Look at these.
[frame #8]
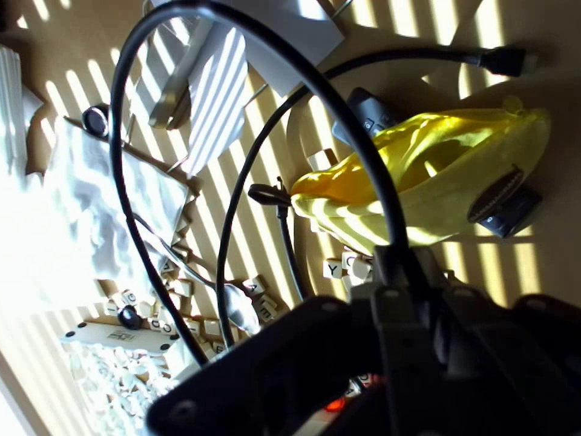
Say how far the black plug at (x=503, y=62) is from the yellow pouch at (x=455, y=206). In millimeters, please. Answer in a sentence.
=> The yellow pouch at (x=455, y=206) lies at a distance from the black plug at (x=503, y=62) of about 114 mm.
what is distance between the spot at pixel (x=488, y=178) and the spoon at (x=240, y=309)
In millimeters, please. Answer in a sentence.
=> Measured in 3D, the distance from the spot at pixel (x=488, y=178) to the spoon at (x=240, y=309) is 294 mm.
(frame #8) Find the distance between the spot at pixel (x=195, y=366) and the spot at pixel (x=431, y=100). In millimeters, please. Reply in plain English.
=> Straight-line distance, the spot at pixel (x=195, y=366) to the spot at pixel (x=431, y=100): 383 mm.
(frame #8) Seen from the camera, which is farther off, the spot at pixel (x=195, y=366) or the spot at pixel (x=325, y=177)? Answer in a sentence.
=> When the spot at pixel (x=195, y=366) and the spot at pixel (x=325, y=177) are compared by camera distance, the farther is the spot at pixel (x=195, y=366).
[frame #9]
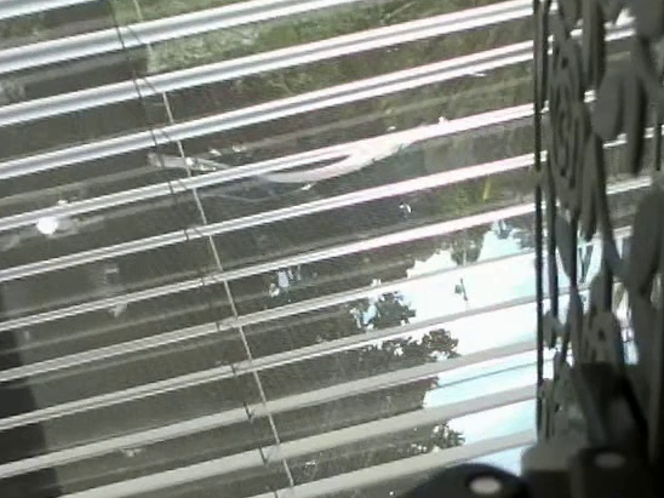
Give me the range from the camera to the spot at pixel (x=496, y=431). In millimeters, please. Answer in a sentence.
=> Looking through the camera, the spot at pixel (x=496, y=431) is about 459 mm away.
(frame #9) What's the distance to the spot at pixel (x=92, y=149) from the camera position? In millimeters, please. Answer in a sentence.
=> The spot at pixel (x=92, y=149) has a depth from the camera of 445 mm.
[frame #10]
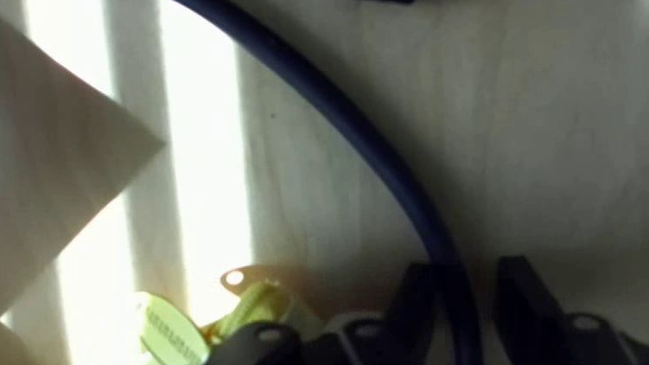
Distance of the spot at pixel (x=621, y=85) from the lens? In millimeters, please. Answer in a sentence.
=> The distance between the lens and the spot at pixel (x=621, y=85) is 171 mm.
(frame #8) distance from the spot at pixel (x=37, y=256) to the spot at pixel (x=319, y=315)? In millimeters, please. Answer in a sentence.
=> Measured point to point, the spot at pixel (x=37, y=256) and the spot at pixel (x=319, y=315) are 554 mm apart.
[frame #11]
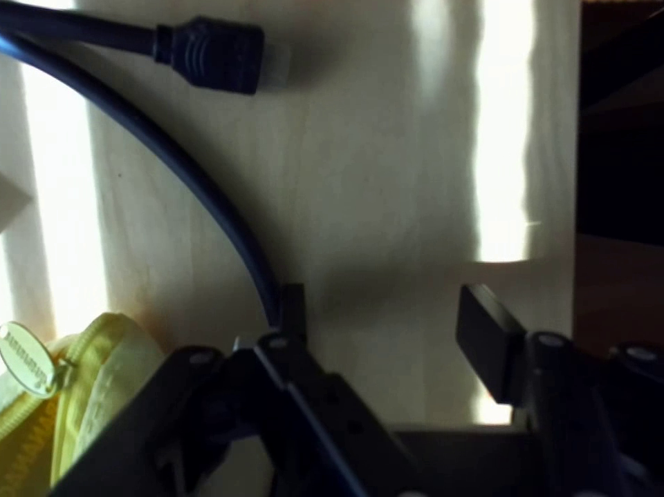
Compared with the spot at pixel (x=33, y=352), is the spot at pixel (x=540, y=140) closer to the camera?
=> No.
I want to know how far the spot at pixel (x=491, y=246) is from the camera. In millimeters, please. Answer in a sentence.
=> Seen from the camera, the spot at pixel (x=491, y=246) lies at a depth of 191 mm.
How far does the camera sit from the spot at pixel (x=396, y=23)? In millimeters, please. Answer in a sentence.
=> The spot at pixel (x=396, y=23) is at a depth of 171 mm.
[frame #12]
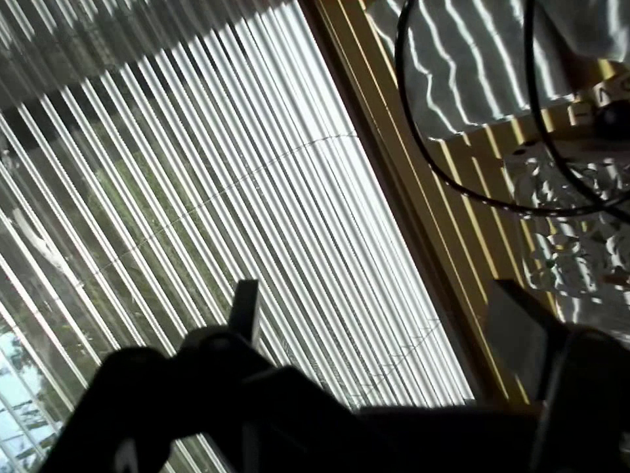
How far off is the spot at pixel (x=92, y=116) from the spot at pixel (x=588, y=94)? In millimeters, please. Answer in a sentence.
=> A string stretched from the spot at pixel (x=588, y=94) to the spot at pixel (x=92, y=116) would measure 480 mm.
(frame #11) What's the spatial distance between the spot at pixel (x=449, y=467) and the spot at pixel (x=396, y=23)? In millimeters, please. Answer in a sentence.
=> The distance of the spot at pixel (x=449, y=467) from the spot at pixel (x=396, y=23) is about 140 mm.
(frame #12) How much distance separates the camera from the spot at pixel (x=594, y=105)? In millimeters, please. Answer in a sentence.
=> Relative to the camera, the spot at pixel (x=594, y=105) sits at a depth of 417 mm.
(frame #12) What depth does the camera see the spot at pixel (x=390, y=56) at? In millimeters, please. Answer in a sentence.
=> The picture puts the spot at pixel (x=390, y=56) at a depth of 540 mm.
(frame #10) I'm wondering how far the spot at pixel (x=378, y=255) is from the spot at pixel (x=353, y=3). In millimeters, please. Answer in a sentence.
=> The actual distance between the spot at pixel (x=353, y=3) and the spot at pixel (x=378, y=255) is close to 65 mm.
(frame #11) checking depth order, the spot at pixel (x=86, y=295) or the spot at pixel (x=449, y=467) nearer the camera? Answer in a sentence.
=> Of the spot at pixel (x=86, y=295) and the spot at pixel (x=449, y=467), the shallower in depth is the spot at pixel (x=449, y=467).
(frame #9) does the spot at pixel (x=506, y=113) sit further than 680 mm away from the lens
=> No.
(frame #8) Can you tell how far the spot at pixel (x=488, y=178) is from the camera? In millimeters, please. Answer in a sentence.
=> From where the picture was taken, the spot at pixel (x=488, y=178) is about 317 mm away.
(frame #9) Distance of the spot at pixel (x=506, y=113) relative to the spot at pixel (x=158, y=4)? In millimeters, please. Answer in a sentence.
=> From the spot at pixel (x=158, y=4) to the spot at pixel (x=506, y=113) it is 170 mm.
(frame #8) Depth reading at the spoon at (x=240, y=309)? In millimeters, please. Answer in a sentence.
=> The spoon at (x=240, y=309) sits 490 mm from the camera.
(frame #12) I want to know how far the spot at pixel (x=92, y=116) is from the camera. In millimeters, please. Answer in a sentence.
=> Looking through the camera, the spot at pixel (x=92, y=116) is about 513 mm away.
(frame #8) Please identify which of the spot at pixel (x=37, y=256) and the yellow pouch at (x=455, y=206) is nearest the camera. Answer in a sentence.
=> From the camera's viewpoint, the closer of the spot at pixel (x=37, y=256) and the yellow pouch at (x=455, y=206) is the yellow pouch at (x=455, y=206).
